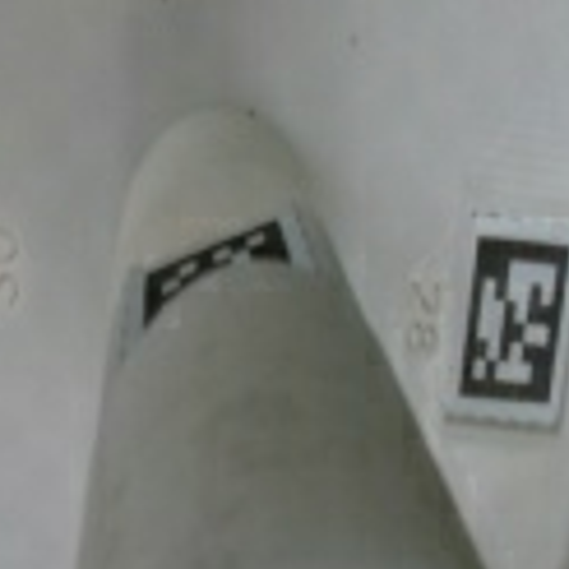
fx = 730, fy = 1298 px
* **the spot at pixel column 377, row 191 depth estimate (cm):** 14.9
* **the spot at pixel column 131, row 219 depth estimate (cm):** 12.9
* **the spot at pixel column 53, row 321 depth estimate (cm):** 14.3
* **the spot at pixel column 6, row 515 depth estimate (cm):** 14.9
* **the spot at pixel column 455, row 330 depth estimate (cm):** 15.8
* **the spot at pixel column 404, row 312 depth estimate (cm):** 15.5
